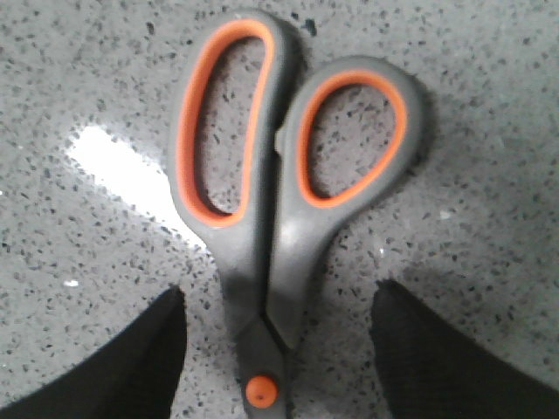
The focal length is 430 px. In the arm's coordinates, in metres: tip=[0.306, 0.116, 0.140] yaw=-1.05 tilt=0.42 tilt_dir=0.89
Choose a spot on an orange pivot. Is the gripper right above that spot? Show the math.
Orange pivot: at (260, 390)
Where the gripper would land: (294, 302)
Error right in the picture ≈ -0.011 m
Error up in the picture ≈ -0.028 m
Picture right, in the arm's axes = (cos(yaw), sin(yaw)) = (cos(-1.05), sin(-1.05)) = (0.498, -0.867)
Picture up, in the arm's axes = (-sin(yaw), cos(yaw)) = (0.867, 0.498)
Move = error right × picture right + error up × picture up = -0.011 × (0.498, -0.867) + (-0.028) × (0.867, 0.498) = (-0.030, -0.004) m
New position = tip + move = (0.306, 0.116) + (-0.030, -0.004) = (0.276, 0.112) m
Distance to move = √((-0.030)² + (-0.004)²) = 0.030 m
Lined up (within 0.02 m)? 0.030 ≥ 0.02, so no
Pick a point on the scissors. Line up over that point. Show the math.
Scissors: at (266, 244)
Where the gripper would land: (294, 302)
Error right in the picture ≈ -0.009 m
Error up in the picture ≈ 0.019 m
Picture right, in the arm's axes = (cos(yaw), sin(yaw)) = (cos(-1.05), sin(-1.05)) = (0.498, -0.867)
Picture up, in the arm's axes = (-sin(yaw), cos(yaw)) = (0.867, 0.498)
Move = error right × picture right + error up × picture up = -0.009 × (0.498, -0.867) + 0.019 × (0.867, 0.498) = (0.012, 0.017) m
New position = tip + move = (0.306, 0.116) + (0.012, 0.017) = (0.318, 0.133) m
Distance to move = √(0.012² + 0.017²) = 0.021 m
Lined up already (within 0.02 m)? 0.021 ≥ 0.02, so no
